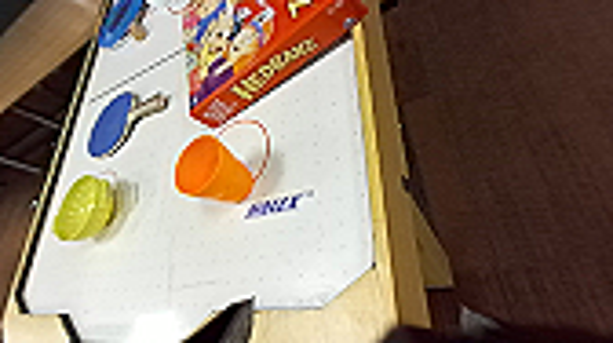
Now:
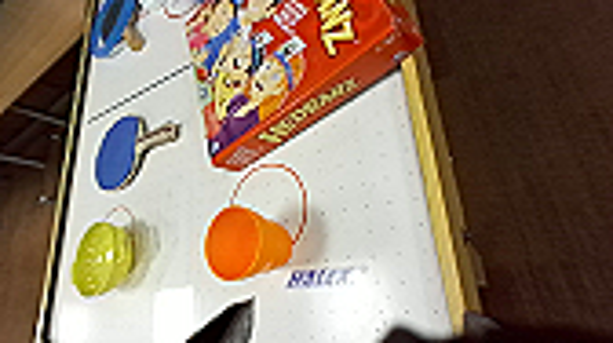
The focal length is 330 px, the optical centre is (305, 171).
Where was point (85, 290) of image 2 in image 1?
[64, 235]
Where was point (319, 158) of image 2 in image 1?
[282, 111]
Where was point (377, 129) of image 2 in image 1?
[331, 84]
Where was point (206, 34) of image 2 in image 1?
[198, 15]
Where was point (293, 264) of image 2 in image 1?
[252, 199]
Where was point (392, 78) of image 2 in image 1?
[345, 45]
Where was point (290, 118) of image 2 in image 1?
[259, 74]
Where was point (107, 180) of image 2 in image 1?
[98, 148]
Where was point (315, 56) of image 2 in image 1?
[281, 20]
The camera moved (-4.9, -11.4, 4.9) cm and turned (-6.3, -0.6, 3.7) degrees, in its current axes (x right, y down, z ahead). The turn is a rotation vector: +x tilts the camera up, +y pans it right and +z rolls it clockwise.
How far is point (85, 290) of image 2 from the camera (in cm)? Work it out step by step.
In image 1: (64, 235)
Lens distortion: small
With the camera's turn undone = (64, 235) rotated by (6.3, 0.6, -3.7) degrees = (77, 213)
Parallax in y = 213 - 290 = -77 px
Pixels from centre = 213 - 171 = 42 px
Depth = (focal length × move down - pixels from centre × move ahead) / parallax = (330 × (-11.4) - 42 × 4.9) / (-77) = (-3762 - 205.8) / (-77) = -3967.8 / (-77) = 51.5 cm
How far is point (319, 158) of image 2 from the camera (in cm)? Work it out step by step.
In image 1: (282, 111)
Lens distortion: small
With the camera's turn undone = (282, 111) rotated by (6.3, 0.6, -3.7) degrees = (280, 74)
Parallax in y = 74 - 158 = -84 px
Pixels from centre = 74 - 171 = -97 px
Depth = (focal length × move down - pixels from centre × move ahead) / parallax = (330 × (-11.4) - (-97) × 4.9) / (-84) = (-3762 - (-475.3)) / (-84) = -3286.7 / (-84) = 39.1 cm
